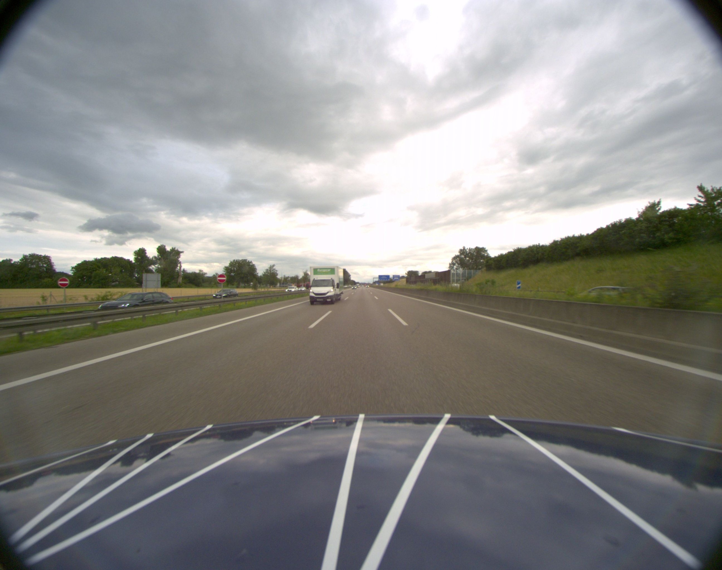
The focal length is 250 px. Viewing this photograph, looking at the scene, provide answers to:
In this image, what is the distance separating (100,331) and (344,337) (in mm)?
9251

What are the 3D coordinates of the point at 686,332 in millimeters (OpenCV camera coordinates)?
(5907, 815, 4624)

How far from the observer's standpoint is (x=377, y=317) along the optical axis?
12525 mm

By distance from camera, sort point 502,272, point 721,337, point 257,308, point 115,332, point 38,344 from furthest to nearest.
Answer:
point 502,272, point 257,308, point 115,332, point 38,344, point 721,337

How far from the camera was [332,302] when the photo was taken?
2361 cm

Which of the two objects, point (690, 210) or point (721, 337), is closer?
point (721, 337)

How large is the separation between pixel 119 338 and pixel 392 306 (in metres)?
14.0

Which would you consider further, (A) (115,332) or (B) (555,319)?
(A) (115,332)

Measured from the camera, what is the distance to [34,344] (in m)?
7.41

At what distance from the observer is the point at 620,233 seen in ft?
137

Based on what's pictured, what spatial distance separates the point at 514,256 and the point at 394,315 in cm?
6851

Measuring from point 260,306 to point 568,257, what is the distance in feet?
193

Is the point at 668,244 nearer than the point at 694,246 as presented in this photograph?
No

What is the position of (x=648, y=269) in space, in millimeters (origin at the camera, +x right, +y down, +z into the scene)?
(36349, -2372, 32224)

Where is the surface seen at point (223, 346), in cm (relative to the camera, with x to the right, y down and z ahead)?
(-400, 169, 732)

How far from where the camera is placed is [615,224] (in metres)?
41.9

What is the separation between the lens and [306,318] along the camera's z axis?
13.2 m

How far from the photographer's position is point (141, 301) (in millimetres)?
16394

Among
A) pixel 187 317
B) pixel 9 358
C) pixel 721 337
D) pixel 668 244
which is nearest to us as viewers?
pixel 721 337

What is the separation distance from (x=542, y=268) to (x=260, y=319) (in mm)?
61114

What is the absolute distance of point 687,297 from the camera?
4.92 m

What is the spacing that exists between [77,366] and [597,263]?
58.6 metres

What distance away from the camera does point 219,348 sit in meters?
7.10
